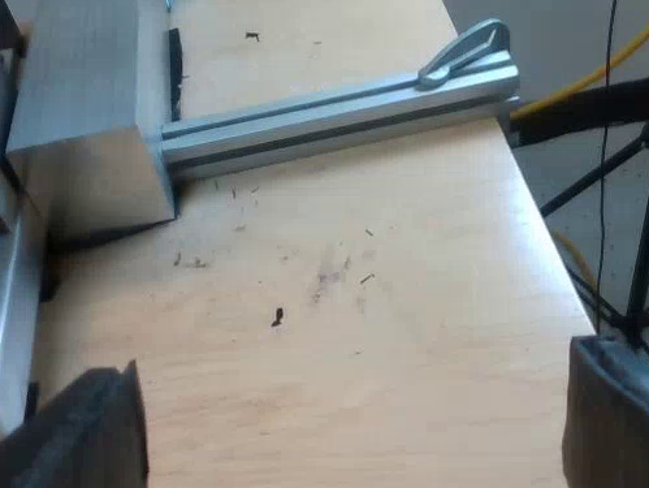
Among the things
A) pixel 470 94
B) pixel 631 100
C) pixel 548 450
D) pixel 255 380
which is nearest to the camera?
pixel 548 450

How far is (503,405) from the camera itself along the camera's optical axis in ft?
1.273

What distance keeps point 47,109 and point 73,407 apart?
0.424 m

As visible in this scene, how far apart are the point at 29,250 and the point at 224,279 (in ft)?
0.368

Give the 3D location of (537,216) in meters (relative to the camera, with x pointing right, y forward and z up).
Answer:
(0.126, 0.469, 0.016)

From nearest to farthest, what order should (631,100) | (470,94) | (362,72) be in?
(470,94) < (362,72) < (631,100)

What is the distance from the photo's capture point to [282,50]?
0.635 metres

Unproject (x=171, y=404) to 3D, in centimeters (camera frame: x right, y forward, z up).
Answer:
(-8.0, 42.1, -8.4)

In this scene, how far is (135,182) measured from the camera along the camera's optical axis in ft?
1.619

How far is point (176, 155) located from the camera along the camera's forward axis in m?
0.527

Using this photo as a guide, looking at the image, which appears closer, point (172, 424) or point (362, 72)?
point (172, 424)

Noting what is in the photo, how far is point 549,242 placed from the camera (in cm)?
45.5

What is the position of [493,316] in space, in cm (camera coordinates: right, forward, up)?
(9.1, 42.5, -3.9)

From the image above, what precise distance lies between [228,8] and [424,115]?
0.820ft

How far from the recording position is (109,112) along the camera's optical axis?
0.475 m

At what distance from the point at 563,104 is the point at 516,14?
0.834ft

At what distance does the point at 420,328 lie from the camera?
428 millimetres

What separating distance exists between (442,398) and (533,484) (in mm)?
60

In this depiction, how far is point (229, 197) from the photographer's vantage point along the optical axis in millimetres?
527

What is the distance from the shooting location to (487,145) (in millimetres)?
522

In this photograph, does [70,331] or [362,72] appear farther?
[362,72]

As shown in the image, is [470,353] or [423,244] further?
[423,244]
